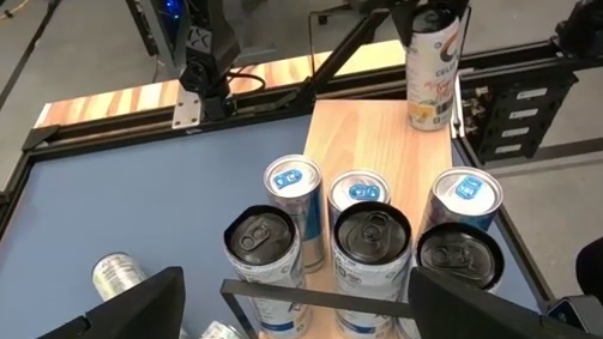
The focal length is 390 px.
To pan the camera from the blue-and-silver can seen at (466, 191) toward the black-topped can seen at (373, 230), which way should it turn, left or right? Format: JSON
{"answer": "left"}

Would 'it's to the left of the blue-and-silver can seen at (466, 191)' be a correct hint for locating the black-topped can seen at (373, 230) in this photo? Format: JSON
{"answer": "yes"}

